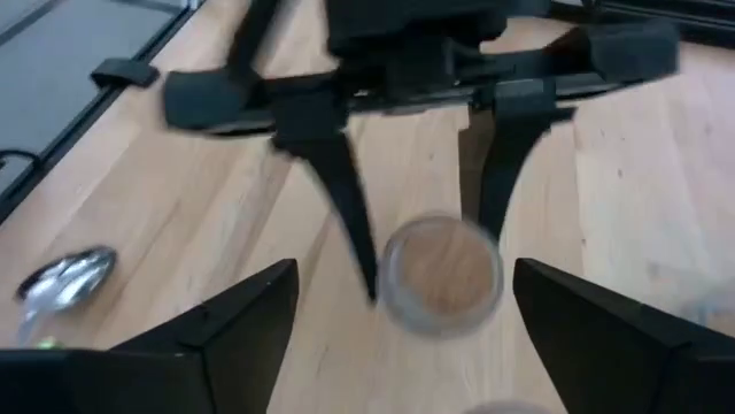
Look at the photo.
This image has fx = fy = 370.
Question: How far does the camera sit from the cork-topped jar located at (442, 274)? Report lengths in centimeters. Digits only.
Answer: 11.6

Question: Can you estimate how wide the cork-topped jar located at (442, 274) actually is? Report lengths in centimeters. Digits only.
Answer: 3.9

